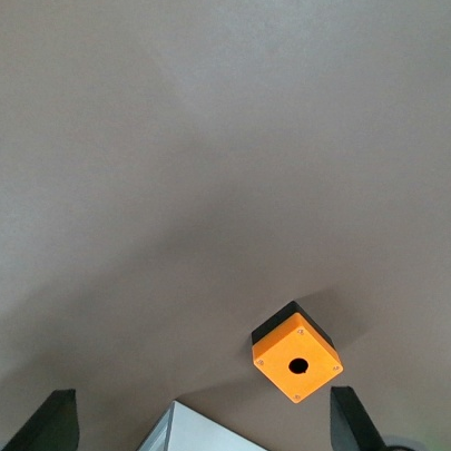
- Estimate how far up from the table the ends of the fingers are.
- about 33.6cm
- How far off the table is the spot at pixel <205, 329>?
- about 0.0cm
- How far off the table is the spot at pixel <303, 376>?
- about 5.9cm
